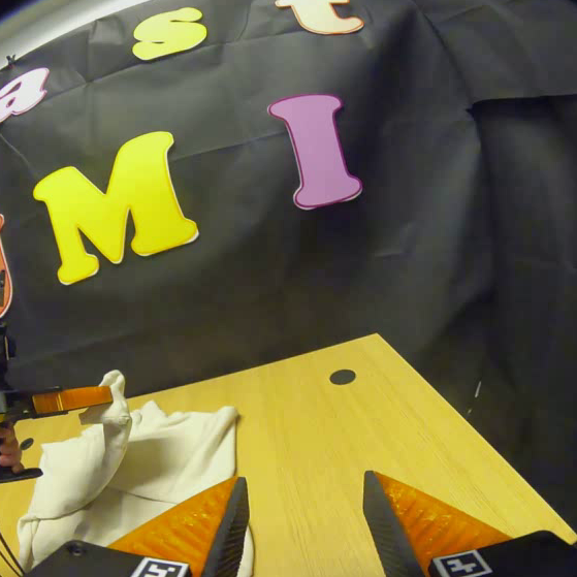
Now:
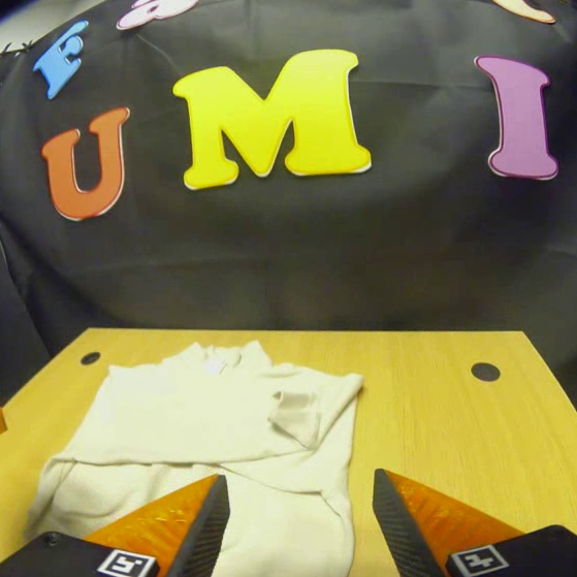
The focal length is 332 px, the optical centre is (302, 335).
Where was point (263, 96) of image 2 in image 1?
[104, 190]
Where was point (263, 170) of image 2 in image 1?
[117, 258]
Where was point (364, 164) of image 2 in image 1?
[193, 234]
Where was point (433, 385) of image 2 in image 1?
[298, 399]
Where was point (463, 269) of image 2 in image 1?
[301, 298]
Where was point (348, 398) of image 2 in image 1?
[224, 427]
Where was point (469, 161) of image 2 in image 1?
[278, 205]
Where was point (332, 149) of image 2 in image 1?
[166, 226]
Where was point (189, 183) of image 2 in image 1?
[63, 280]
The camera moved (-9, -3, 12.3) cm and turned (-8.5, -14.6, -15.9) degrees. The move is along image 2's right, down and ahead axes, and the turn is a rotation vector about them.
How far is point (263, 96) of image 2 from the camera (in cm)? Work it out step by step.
In image 1: (104, 190)
Lens distortion: too large to triangulate
Estimated depth ≈ 45.1 cm
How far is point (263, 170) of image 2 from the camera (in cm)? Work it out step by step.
In image 1: (117, 258)
Lens distortion: too large to triangulate
Estimated depth ≈ 53.9 cm
